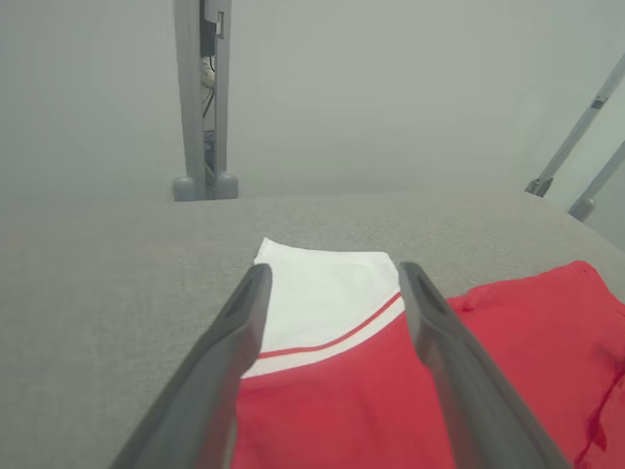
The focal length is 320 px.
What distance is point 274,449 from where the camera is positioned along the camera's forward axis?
15.6cm

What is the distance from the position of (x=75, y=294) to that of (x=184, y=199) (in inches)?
15.90

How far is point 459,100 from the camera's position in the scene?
2.231ft

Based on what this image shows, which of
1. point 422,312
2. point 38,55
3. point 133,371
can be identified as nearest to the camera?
point 422,312

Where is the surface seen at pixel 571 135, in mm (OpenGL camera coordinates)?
(764, 297, -876)

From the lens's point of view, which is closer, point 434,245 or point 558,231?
point 434,245

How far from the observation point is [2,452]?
0.15 metres

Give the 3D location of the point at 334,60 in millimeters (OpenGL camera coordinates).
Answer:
(39, 296, -553)

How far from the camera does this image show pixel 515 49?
64.1cm

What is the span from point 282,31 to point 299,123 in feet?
0.49

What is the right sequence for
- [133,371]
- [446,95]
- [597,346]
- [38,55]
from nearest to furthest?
1. [133,371]
2. [597,346]
3. [38,55]
4. [446,95]

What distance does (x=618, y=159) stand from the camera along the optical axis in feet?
2.65

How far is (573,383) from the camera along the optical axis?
0.22m

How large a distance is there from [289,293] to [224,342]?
0.572ft

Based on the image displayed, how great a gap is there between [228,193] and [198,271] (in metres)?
0.41

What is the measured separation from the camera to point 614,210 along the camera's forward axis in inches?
32.31

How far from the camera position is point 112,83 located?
466 mm

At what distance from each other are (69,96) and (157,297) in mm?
389

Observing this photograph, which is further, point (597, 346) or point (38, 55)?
point (38, 55)

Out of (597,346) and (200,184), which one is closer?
(597,346)

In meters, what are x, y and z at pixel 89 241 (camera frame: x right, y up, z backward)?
(-0.184, -0.006, -0.277)

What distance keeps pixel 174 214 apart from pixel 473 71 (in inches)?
25.67

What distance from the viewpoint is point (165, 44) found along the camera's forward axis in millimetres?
460
